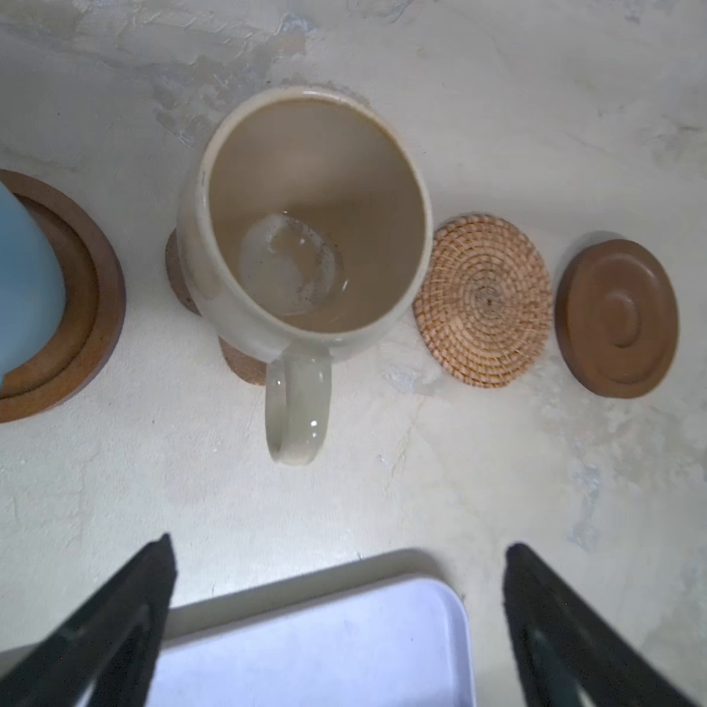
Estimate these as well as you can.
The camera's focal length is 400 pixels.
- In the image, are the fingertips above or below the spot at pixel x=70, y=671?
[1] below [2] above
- 2
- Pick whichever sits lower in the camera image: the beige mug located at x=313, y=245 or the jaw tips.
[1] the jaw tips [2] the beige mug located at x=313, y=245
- 1
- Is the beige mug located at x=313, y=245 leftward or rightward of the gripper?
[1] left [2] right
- 1
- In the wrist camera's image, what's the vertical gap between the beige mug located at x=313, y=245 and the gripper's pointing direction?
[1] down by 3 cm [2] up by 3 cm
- 2
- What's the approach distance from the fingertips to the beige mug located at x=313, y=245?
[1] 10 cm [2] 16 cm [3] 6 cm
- 2
